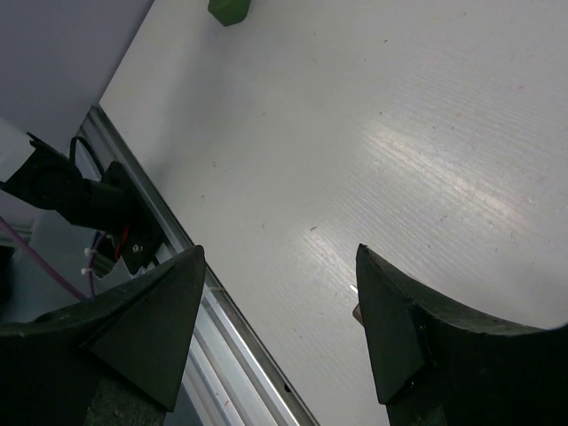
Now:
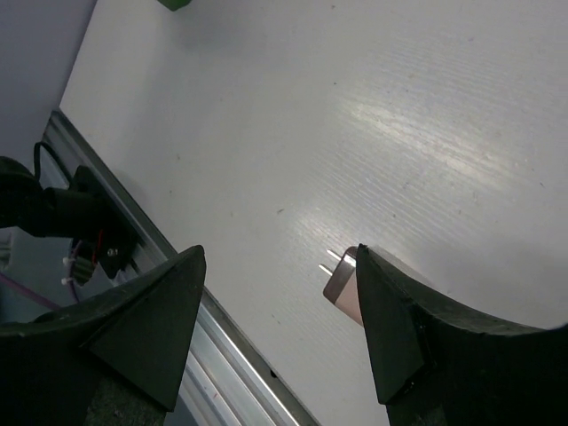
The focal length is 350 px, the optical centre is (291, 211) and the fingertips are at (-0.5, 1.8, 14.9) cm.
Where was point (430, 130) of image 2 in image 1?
[473, 169]
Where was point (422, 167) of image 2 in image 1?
[462, 202]
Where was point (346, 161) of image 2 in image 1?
[385, 188]
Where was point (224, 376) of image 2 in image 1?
[237, 384]
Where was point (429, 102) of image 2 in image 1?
[474, 142]
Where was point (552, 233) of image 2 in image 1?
out of view
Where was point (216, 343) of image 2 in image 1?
[232, 351]
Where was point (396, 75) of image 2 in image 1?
[443, 113]
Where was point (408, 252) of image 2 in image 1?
[440, 283]
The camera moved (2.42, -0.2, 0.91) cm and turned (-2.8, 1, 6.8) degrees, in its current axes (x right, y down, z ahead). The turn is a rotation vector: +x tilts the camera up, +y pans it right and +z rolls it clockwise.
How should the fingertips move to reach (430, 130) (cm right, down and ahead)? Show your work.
Match in image 1: (473, 169)
Lens distortion: small
With the camera's turn undone = (473, 169) rotated by (2.8, -1, -6.8) degrees = (460, 131)
Disparity in x = 460 − 430 = 30 px
Pixels from centre = 460 − 291 = 169 px
Depth = (focal length × move right − pixels from centre × move ahead) / disparity = (350 × 2.42 − 169 × 0.91) / 30 = (847 − 153.79) / 30 = 693.21 / 30 = 23.1 cm
Right of the camera = (x − centre x) × depth / focal length = (430 − 291) × 23.1 / 350 = 9.2 cm
Down from the camera = (y − centre y) × depth / focal length = (130 − 211) × 23.1 / 350 = -5.3 cm
From the fingertips = (right, down, depth) − fingertips = (9.2, -5.3, 23.1) − (-0.5, 1.8, 14.9) = (9.7, -7.1, 8.2) cm
Is that point where the fingertips would close? no
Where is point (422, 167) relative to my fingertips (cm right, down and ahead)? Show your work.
Match in image 1: (462, 202)
Lens distortion: small
With the camera's turn undone = (462, 202) rotated by (2.8, -1, -6.8) degrees = (452, 165)
Disparity in x = 452 − 422 = 30 px
Pixels from centre = 452 − 291 = 161 px
Depth = (focal length × move right − pixels from centre × move ahead) / disparity = (350 × 2.42 − 161 × 0.91) / 30 = (847 − 146.51) / 30 = 700.49 / 30 = 23.3 cm
Right of the camera = (x − centre x) × depth / focal length = (422 − 291) × 23.3 / 350 = 8.7 cm
Down from the camera = (y − centre y) × depth / focal length = (167 − 211) × 23.3 / 350 = -2.9 cm
From the fingertips = (right, down, depth) − fingertips = (8.7, -2.9, 23.3) − (-0.5, 1.8, 14.9) = (9.2, -4.7, 8.4) cm
Is that point where the fingertips would close? no
